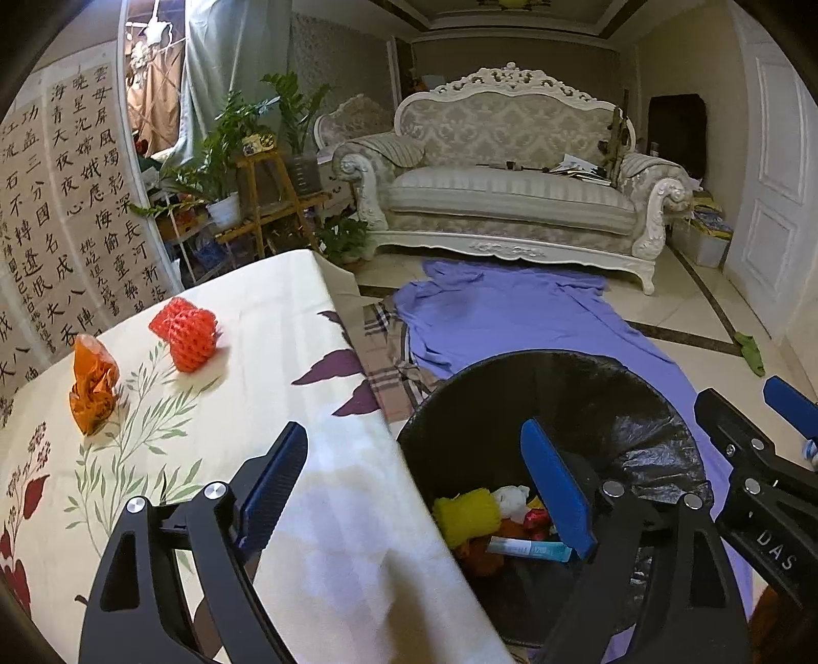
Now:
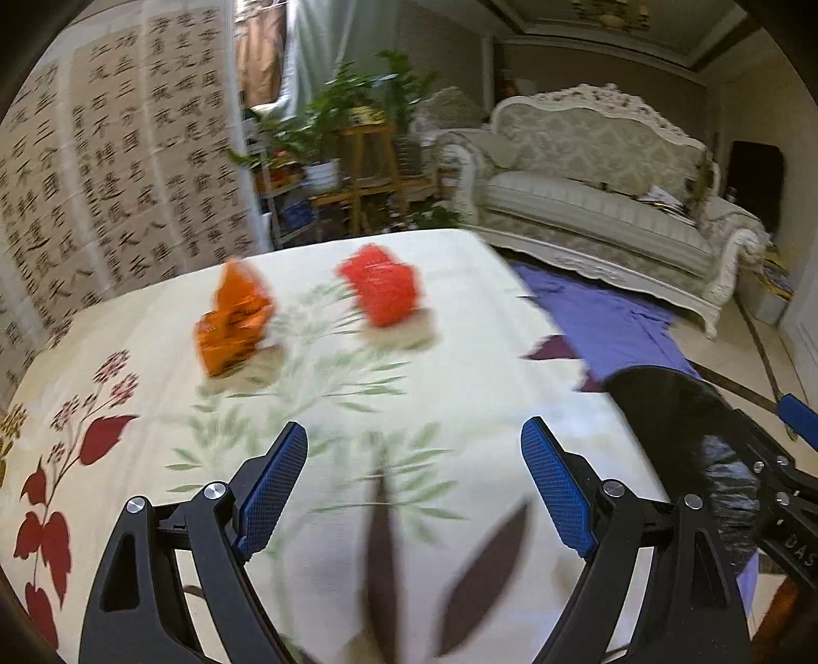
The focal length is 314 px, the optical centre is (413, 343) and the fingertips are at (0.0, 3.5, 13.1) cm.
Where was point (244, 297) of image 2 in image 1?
[92, 366]
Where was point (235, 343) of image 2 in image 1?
[95, 406]
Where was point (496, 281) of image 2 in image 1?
[298, 302]
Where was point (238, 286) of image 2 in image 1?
[87, 359]
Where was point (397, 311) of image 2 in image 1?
[194, 357]
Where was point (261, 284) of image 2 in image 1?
[104, 353]
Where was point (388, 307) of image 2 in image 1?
[185, 355]
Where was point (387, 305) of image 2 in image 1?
[183, 353]
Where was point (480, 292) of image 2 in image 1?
[280, 318]
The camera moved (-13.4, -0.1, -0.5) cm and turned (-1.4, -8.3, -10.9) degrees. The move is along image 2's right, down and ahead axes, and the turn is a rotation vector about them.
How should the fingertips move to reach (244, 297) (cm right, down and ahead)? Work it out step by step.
Same point in image 1: (92, 366)
Lens distortion: too large to triangulate
Estimated depth ≈ 21.3 cm
Right of the camera ≈ -12.9 cm
Down from the camera ≈ -3.5 cm
From the fingertips = (right, down, depth) − fingertips = (-12.9, -3.5, 21.3) − (0.0, 3.5, 13.1) = (-12.9, -7.0, 8.2) cm
Would the fingertips close on that exact spot? no
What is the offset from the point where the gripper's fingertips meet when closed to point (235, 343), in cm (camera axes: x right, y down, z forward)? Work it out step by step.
Same point in image 1: (95, 406)
Lens distortion: too large to triangulate
Estimated depth ≈ 21.4 cm
Right of the camera ≈ -13.7 cm
Down from the camera ≈ 0.0 cm
From the fingertips = (right, down, depth) − fingertips = (-13.7, 0.0, 21.4) − (0.0, 3.5, 13.1) = (-13.7, -3.5, 8.3) cm
Would the fingertips close on that exact spot? no
